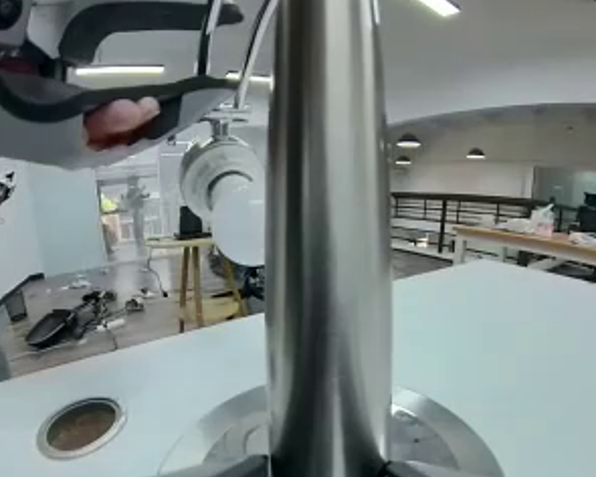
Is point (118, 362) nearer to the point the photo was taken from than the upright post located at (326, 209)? No.
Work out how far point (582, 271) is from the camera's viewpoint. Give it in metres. 3.177 m.
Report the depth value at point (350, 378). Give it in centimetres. 7.6 cm.
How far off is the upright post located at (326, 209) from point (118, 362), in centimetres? 28.7 cm.
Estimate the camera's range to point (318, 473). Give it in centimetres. 7.1 cm.
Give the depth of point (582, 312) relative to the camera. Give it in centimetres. 33.3 cm.
